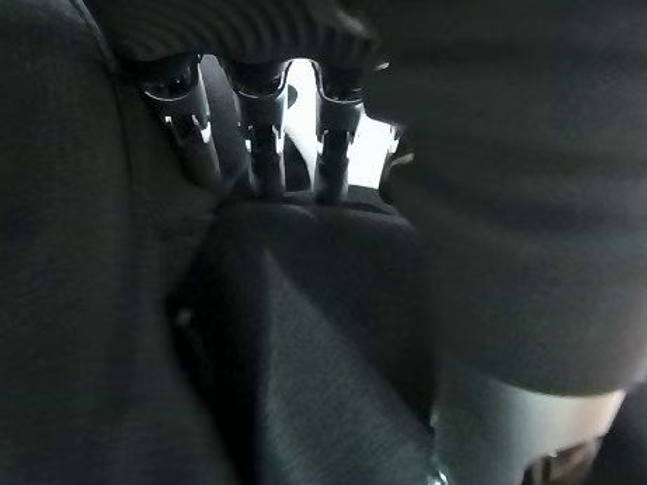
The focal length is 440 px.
The estimated depth of point column 574, row 445 from the camera is 4 inches.
Point column 367, row 9 lies at roughly 3 inches from the camera.
From the look of it, point column 640, row 314 is 3 inches from the camera.
